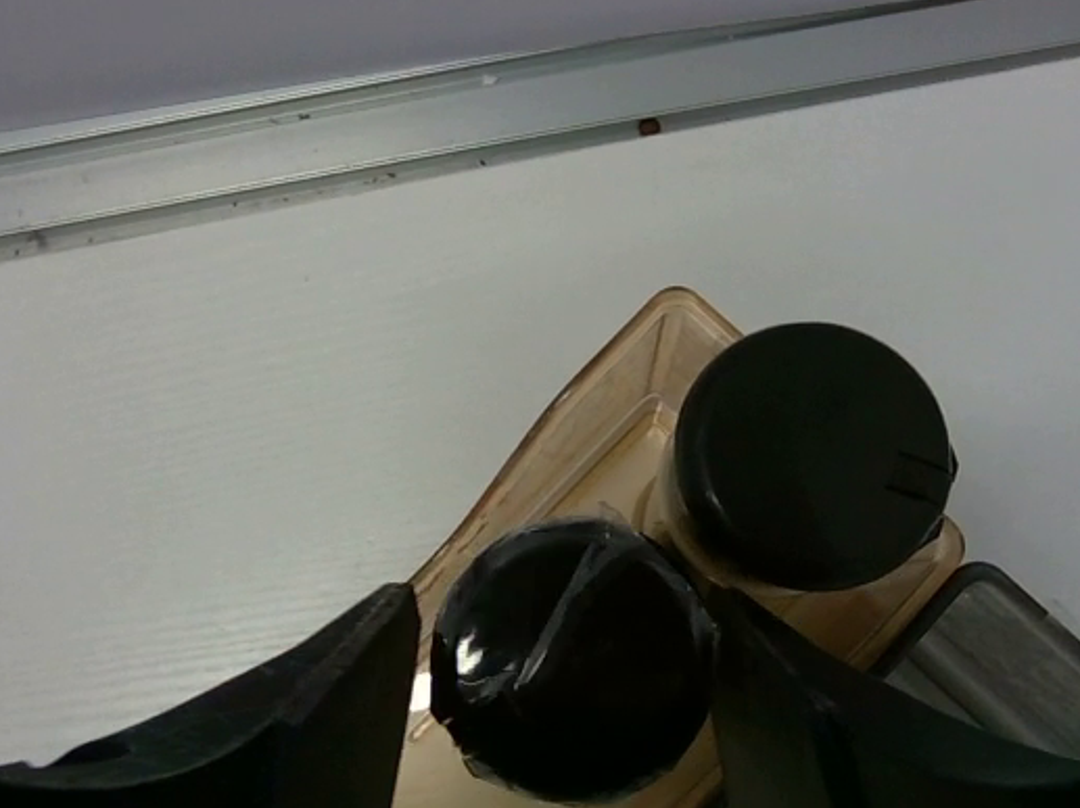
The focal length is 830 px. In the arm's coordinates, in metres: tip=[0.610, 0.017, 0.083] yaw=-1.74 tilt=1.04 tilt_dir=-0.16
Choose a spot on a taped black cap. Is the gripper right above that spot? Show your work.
Taped black cap: at (569, 654)
Spot straight below the gripper: (557, 602)
Offset right in the image ≈ 0.003 m
Offset up in the image ≈ -0.009 m
Image right, in the arm's axes = (cos(yaw), sin(yaw)) = (cos(-1.74), sin(-1.74)) = (-0.168, -0.986)
Image up, in the arm's axes = (-sin(yaw), cos(yaw)) = (0.986, -0.168)
Move = offset right · image right + offset up · image up = 0.003 · (-0.168, -0.986) + (-0.009) · (0.986, -0.168) = (-0.009, -0.001) m
New position = tip + move = (0.610, 0.017) + (-0.009, -0.001) = (0.601, 0.016) m
Length of the move = √((-0.009)² + (-0.001)²) = 0.009 m
Lined up (within 0.02 m)? 0.009 < 0.02, so yes
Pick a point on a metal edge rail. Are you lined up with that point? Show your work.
Metal edge rail: at (420, 126)
Spot straight below the gripper: (557, 602)
Offset right in the image ≈ -0.045 m
Offset up in the image ≈ 0.150 m
Image right, in the arm's axes = (cos(yaw), sin(yaw)) = (cos(-1.74), sin(-1.74)) = (-0.168, -0.986)
Image up, in the arm's axes = (-sin(yaw), cos(yaw)) = (0.986, -0.168)
Move = offset right · image right + offset up · image up = -0.045 · (-0.168, -0.986) + 0.150 · (0.986, -0.168) = (0.155, 0.019) m
New position = tip + move = (0.610, 0.017) + (0.155, 0.019) = (0.765, 0.036) m
Length of the move = √(0.155² + 0.019²) = 0.156 m
Lined up (within 0.02 m)? 0.156 ≥ 0.02, so no
